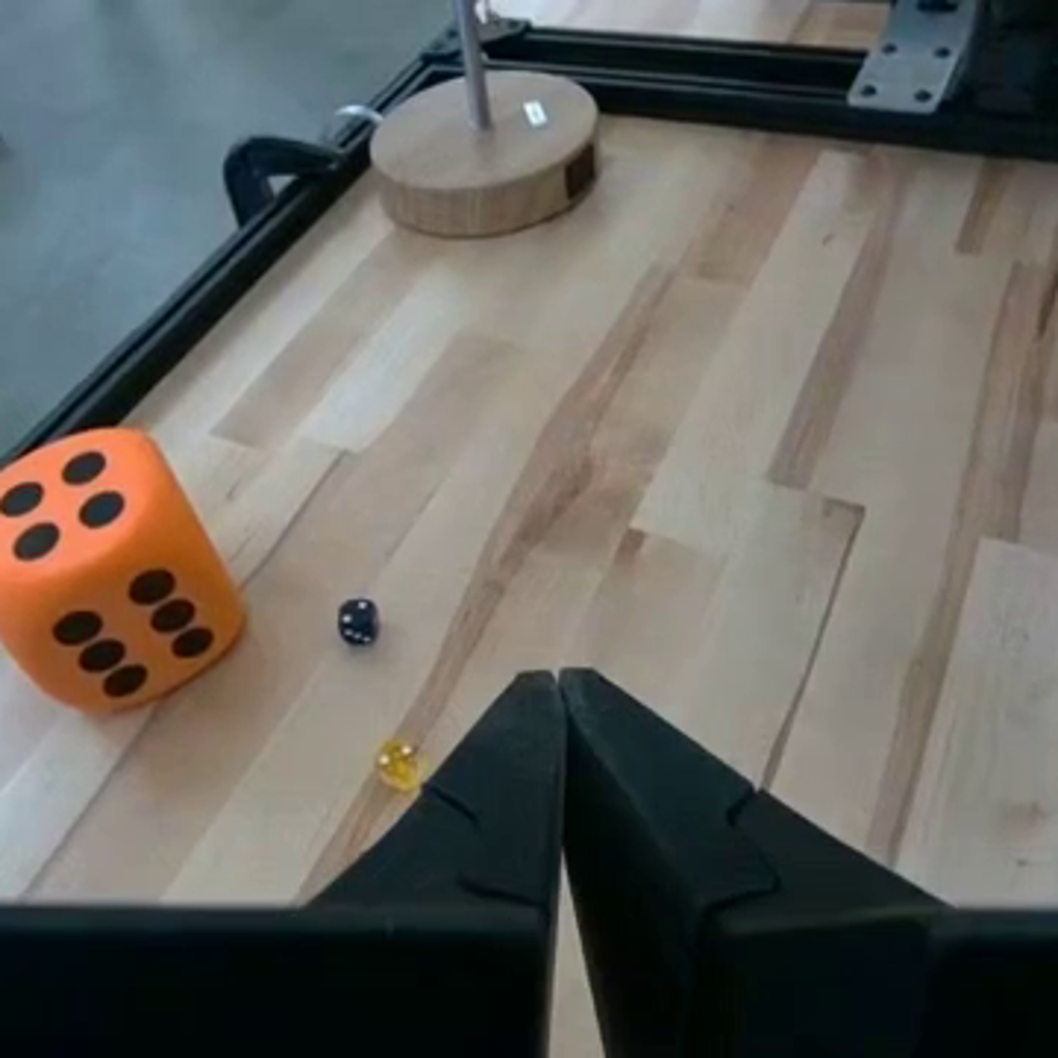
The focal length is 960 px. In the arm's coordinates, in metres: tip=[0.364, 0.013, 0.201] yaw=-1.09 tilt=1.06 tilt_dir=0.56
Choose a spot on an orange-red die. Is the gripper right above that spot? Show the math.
Orange-red die: pixel (98, 562)
Going straight down, the gripper lands: below the image
Gap right in the image ≈ -0.162 m
Gap up in the image ≈ 0.151 m
Image right, in the arm's axes = (cos(yaw), sin(yaw)) = (cos(-1.09), sin(-1.09)) = (0.462, -0.887)
Image up, in the arm's axes = (-sin(yaw), cos(yaw)) = (0.887, 0.462)
Move = gap right × image right + gap up × image up = -0.162 × (0.462, -0.887) + 0.151 × (0.887, 0.462) = (0.059, 0.213) m
Goal = tip + move = (0.364, 0.013) + (0.059, 0.213) = (0.423, 0.226) m
Distance to move = √(0.059² + 0.213²) = 0.221 m
Lined up (within 0.02 m)? 0.221 ≥ 0.02, so no
